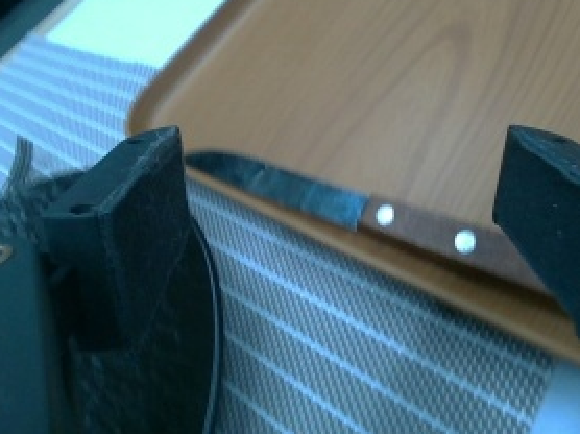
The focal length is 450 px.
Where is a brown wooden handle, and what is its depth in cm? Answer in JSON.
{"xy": [474, 245], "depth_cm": 13.1}
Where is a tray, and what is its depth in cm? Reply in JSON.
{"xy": [391, 44], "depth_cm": 20.8}
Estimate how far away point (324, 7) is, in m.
0.245
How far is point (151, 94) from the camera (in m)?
0.245
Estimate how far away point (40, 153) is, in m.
0.276
